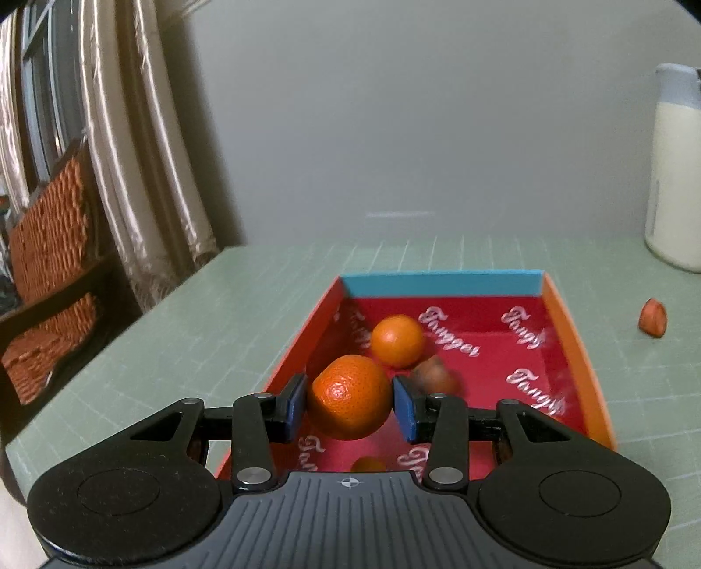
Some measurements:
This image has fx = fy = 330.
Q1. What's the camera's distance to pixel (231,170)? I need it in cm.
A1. 57.4

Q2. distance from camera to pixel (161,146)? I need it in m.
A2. 0.497

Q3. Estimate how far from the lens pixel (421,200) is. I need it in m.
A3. 0.481

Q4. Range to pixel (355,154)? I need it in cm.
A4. 47.9

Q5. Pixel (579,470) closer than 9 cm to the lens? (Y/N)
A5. Y

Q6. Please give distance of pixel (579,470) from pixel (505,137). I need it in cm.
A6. 45.9

